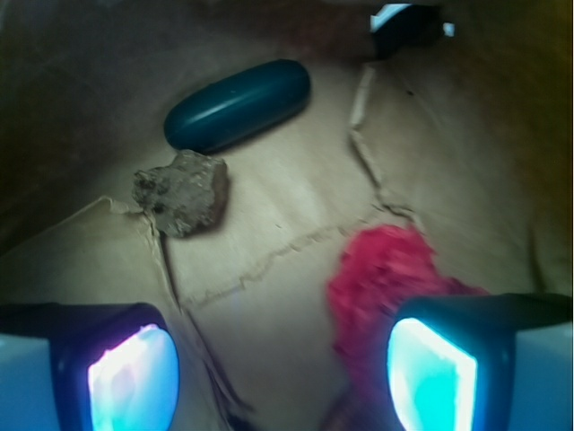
How far back from the lens is the red crumpled wad? A rough figure will do. Say it as you would aloud. Don't guess: give 'null' if it isn't shown.
=> ninety-eight millimetres
What's the depth of the spot at pixel column 125, row 17 in this frame? A rough figure will do. Say it as you would aloud.
=> ninety-seven millimetres
Is a brown rock in the frame? Write 1 for yes and 0 for no.
=> 1
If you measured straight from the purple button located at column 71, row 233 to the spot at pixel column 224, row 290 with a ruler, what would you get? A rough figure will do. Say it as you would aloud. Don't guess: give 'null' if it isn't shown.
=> null
what is distance of the spot at pixel column 307, row 362 to the camera
A rough figure will do. Say it as you would aloud.
=> one hundred twenty-three millimetres
Find the dark green capsule and give the pixel. Don't guess: give 'null' if it isn't shown.
=> column 239, row 104
